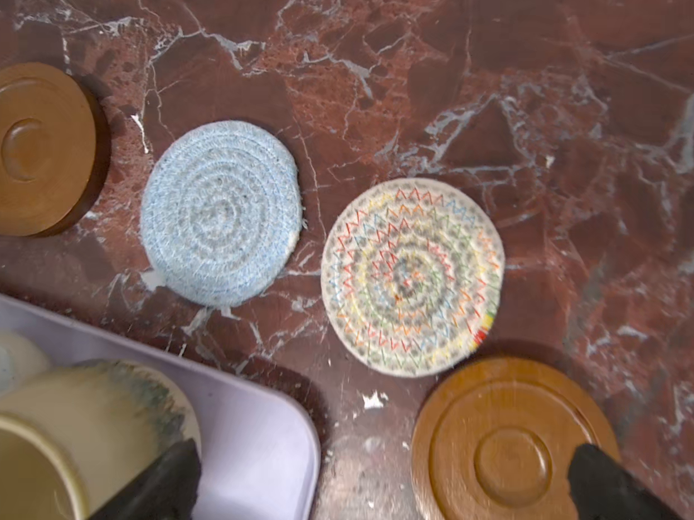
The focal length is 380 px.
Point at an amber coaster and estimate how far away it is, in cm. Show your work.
Position in the image: (30, 160)
Edge pixels: (31, 63), (31, 235)
Size in pixels = 235 - 63 = 172 px
Real size ≈ 10.9 cm
Distance = focal length · real size / size in pixels = 380 · 10.9 / 172 = 24.1 cm
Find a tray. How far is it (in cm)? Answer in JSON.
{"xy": [257, 431], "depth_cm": 22.6}
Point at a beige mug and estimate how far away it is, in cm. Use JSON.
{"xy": [15, 472], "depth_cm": 18.3}
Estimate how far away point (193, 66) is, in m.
0.248
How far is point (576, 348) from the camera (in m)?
0.208
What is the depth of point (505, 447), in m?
0.206
